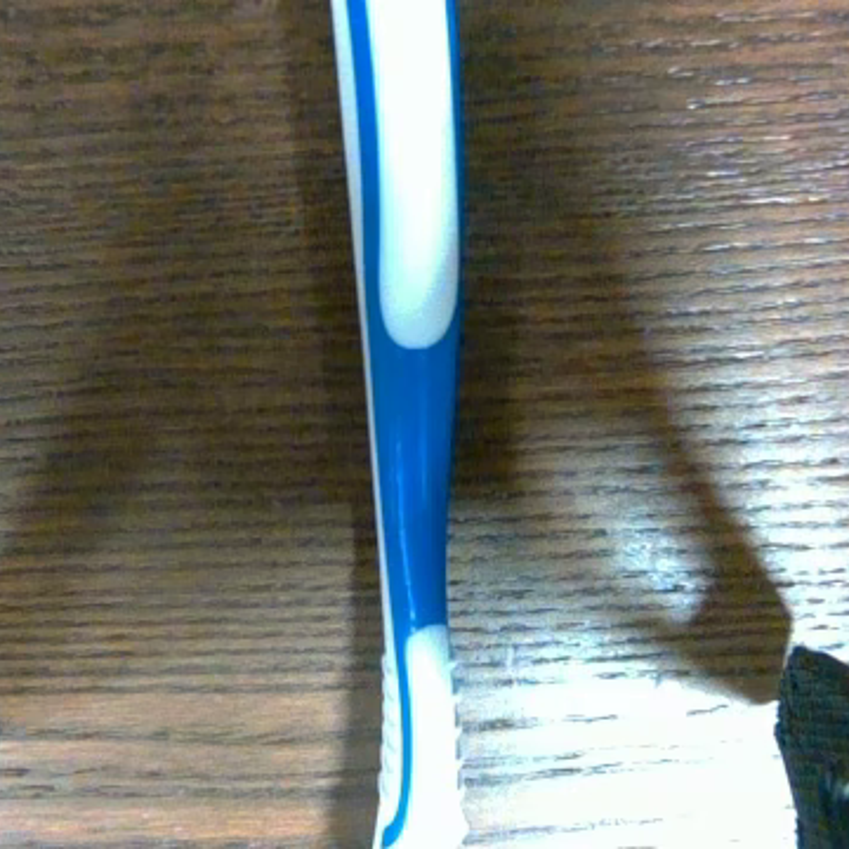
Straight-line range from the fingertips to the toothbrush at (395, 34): 7.4 centimeters.
